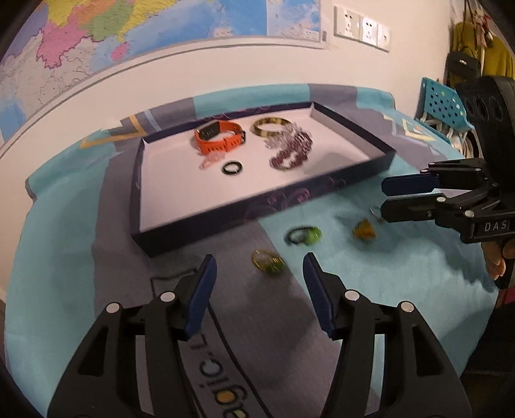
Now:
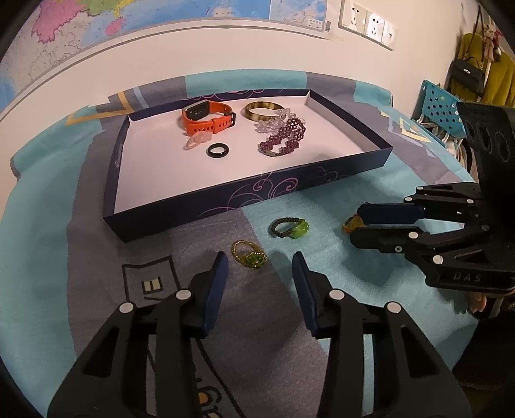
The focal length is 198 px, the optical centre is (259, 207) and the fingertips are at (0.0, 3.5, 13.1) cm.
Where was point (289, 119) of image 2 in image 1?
[296, 134]
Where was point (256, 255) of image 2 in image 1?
[275, 262]
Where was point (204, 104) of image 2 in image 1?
[214, 124]
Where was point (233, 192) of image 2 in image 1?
[250, 206]
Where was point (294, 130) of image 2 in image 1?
[302, 143]
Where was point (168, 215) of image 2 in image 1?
[190, 230]
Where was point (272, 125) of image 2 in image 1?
[281, 140]
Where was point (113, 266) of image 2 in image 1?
[141, 280]
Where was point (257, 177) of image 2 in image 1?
[271, 191]
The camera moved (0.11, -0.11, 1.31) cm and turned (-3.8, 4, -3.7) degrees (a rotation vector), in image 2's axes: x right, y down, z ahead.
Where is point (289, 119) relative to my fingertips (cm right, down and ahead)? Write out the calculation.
In image 1: (296, 134)
Lens distortion: small
Corrected for the turn = (296, 134) rotated by (3.8, -4, 3.7) degrees = (288, 122)
Disparity in y = 122 - 119 = 3 px, too small to triangulate
Depth ≈ 22.0 cm
Right of the camera ≈ 3.6 cm
Down from the camera ≈ -10.6 cm
From the fingertips = (right, down, depth) - fingertips = (3.6, -10.6, 22.0) - (0.0, 3.5, 13.1) = (3.6, -14.1, 8.9) cm
Between the fingers? no
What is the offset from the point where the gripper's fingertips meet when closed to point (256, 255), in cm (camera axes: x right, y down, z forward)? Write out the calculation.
In image 1: (275, 262)
Lens distortion: small
Corrected for the turn = (275, 262) rotated by (3.8, -4, 3.7) degrees = (258, 248)
Disparity in y = 248 - 255 = -7 px, too small to triangulate
Depth ≈ 13.0 cm
Right of the camera = (x - centre x) · depth / focal length = (256 - 259) · 13.0 / 198 = -0.2 cm
Down from the camera = (y - centre y) · depth / focal length = (255 - 207) · 13.0 / 198 = 3.2 cm
From the fingertips = (right, down, depth) - fingertips = (-0.2, 3.2, 13.0) - (0.0, 3.5, 13.1) = (-0.2, -0.3, -0.1) cm
Between the fingers? yes
